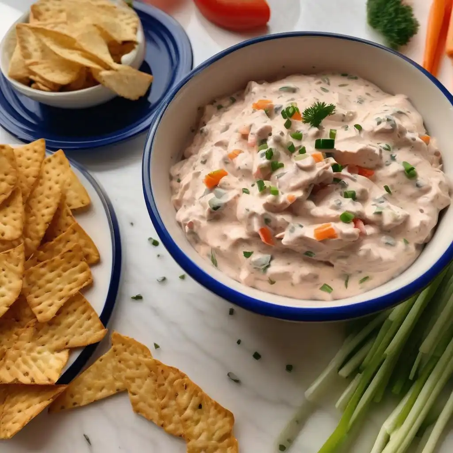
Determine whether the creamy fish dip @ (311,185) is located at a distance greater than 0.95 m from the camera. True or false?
False.
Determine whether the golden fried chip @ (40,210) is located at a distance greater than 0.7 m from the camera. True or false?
False.
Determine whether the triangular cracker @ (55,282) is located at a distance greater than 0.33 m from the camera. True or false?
True.
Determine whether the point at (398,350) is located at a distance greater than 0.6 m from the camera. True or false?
False.
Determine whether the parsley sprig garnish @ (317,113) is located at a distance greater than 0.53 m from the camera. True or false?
False.
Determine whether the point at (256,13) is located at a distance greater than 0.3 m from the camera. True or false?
True.
